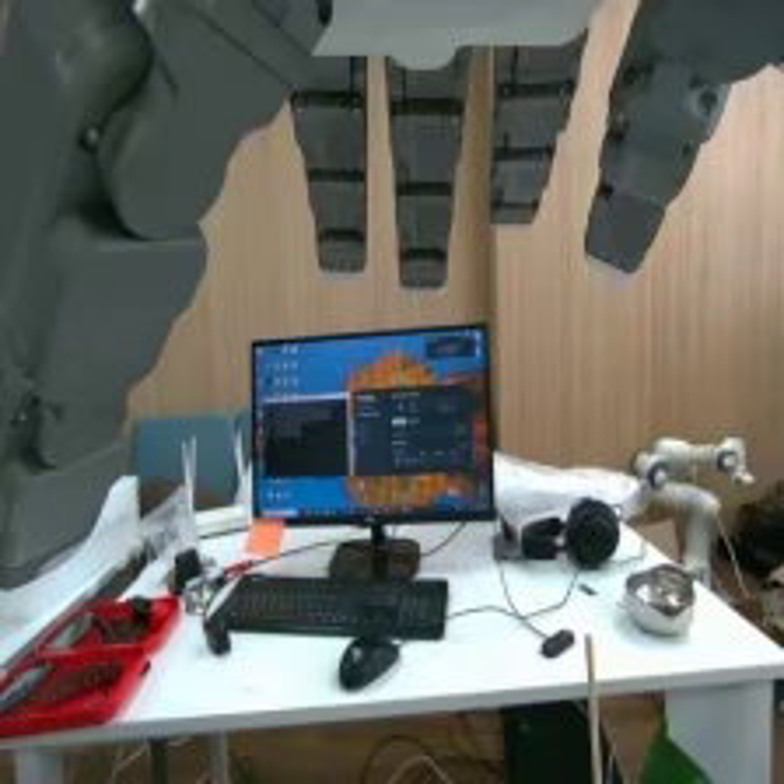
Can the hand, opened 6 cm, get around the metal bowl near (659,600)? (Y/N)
N
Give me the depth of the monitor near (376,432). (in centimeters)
The camera is 107.9 cm from the monitor near (376,432).
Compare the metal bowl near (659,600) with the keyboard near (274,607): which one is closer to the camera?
The metal bowl is nearer.
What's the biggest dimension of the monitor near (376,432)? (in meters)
Looks like 0.542 m.
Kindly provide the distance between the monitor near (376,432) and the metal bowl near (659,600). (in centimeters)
Best guess: 59.5 cm.
